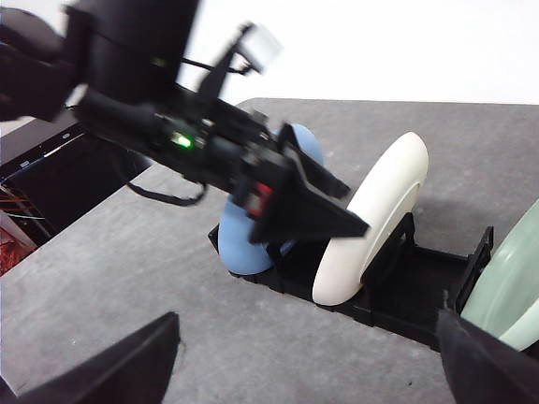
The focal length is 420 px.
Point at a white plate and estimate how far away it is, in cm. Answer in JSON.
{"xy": [386, 196], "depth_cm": 32.0}
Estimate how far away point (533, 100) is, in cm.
69.3
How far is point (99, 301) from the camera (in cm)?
64.1
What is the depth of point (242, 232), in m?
0.453
